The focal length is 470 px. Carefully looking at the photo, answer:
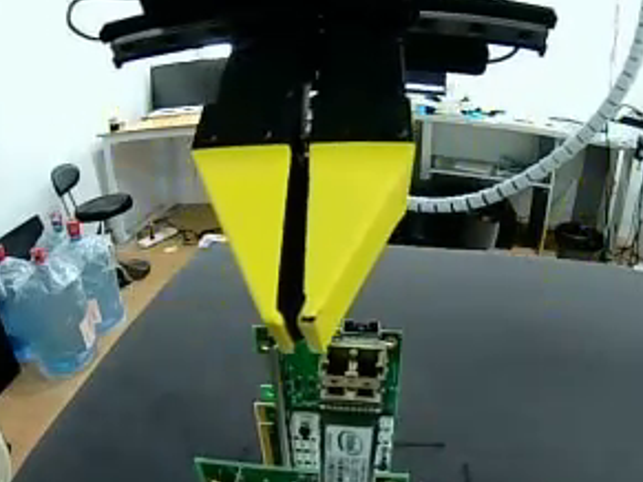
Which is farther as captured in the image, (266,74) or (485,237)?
(485,237)

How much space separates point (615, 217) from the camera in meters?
2.283

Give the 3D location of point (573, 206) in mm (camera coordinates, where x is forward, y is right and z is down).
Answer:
(2613, 1551, -281)

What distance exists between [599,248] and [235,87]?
8.011 feet

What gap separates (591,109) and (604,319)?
2627 mm

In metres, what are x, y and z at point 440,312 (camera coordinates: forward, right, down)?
(0.489, 0.129, 0.076)

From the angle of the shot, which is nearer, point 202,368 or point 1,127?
point 202,368

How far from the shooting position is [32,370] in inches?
64.29

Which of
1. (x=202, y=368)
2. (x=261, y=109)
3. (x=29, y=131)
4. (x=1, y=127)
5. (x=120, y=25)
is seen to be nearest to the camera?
(x=261, y=109)

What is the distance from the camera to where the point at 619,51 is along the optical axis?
7.764 ft

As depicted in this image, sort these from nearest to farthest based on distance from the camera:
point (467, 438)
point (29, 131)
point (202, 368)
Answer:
1. point (467, 438)
2. point (202, 368)
3. point (29, 131)

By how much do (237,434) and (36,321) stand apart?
160.3cm

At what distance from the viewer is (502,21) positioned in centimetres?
12.9

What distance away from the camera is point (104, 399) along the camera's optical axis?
37.0 centimetres

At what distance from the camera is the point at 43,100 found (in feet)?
6.972

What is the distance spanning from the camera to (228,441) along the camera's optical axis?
0.325 meters

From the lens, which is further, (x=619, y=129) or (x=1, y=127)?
(x=619, y=129)

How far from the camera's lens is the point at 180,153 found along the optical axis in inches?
129.79

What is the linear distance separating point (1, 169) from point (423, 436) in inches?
92.19

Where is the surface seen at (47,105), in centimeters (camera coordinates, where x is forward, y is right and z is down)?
(215.8, -147.4, -82.0)

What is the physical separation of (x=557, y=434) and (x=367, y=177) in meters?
0.322

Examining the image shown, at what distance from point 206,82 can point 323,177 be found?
3.245m

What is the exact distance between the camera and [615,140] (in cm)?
208.9
